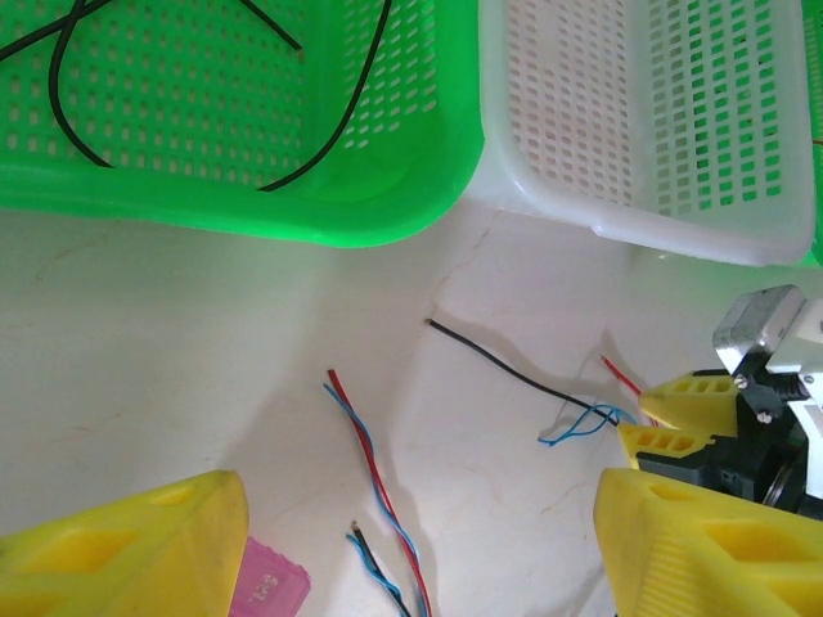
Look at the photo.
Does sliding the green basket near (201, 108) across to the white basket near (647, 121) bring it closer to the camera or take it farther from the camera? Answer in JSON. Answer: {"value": "farther"}
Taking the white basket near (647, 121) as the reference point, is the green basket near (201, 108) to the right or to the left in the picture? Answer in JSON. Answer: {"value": "left"}
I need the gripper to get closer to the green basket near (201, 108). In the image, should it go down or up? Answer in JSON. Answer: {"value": "up"}
